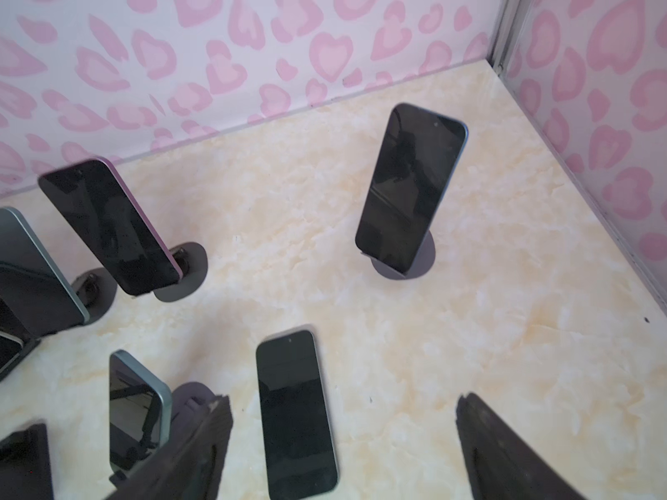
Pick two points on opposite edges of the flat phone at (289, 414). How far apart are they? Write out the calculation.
Real size: about 7.3 cm
Edge pixels: (261, 417), (329, 410)
Size in pixels = sqrt((329 - 261)^2 + (417 - 410)^2) = 68 px
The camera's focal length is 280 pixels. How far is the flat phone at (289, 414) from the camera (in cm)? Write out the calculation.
Distance = focal length * real size / size in pixels = 280 * 7.3 / 68 = 30.1 cm
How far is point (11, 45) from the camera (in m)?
0.38
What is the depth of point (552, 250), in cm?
33.4
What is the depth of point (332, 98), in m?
0.53
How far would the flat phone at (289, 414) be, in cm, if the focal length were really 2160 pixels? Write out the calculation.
Distance = focal length * real size / size in pixels = 2160 * 7.3 / 68 = 231.9 cm
